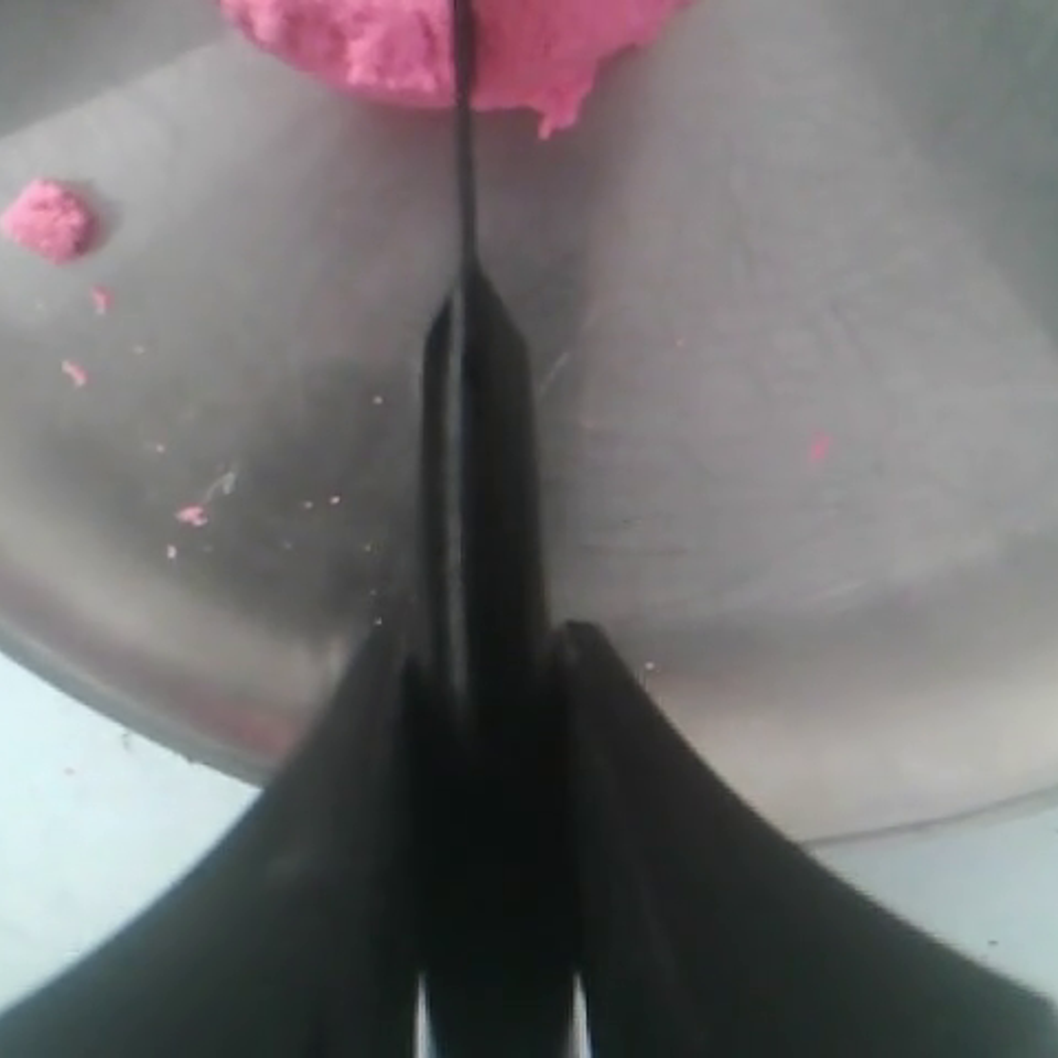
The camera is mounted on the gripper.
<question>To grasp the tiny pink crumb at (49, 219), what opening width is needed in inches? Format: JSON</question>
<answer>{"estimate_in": 0.4}</answer>
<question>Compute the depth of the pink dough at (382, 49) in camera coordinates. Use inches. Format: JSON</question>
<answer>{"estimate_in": 4.4}</answer>
